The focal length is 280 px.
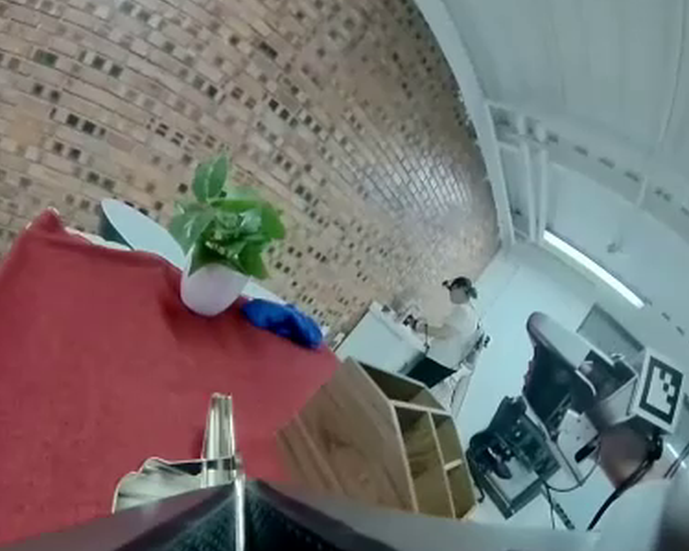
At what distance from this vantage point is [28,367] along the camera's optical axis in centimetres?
12.4

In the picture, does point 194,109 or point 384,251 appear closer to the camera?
point 194,109

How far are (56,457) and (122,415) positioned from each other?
7.0cm

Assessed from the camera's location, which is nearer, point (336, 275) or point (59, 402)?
point (59, 402)

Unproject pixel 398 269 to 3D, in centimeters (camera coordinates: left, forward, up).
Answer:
(-56.1, 303.9, 6.1)

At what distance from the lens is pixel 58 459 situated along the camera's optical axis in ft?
0.310

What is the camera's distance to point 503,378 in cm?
410.6

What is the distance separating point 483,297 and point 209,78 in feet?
15.316

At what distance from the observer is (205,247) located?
0.349 meters

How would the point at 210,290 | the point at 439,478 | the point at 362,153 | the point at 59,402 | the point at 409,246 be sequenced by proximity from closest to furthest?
1. the point at 59,402
2. the point at 439,478
3. the point at 210,290
4. the point at 362,153
5. the point at 409,246

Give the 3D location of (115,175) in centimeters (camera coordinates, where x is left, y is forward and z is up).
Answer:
(103.5, 103.8, 54.5)

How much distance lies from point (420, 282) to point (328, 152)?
2.153 meters

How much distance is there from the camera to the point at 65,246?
27.2 centimetres

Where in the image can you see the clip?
(221, 439)

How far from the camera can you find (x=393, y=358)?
110.89 inches

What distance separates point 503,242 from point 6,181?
5734 mm

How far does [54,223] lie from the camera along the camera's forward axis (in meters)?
0.283

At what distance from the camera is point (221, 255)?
0.358m
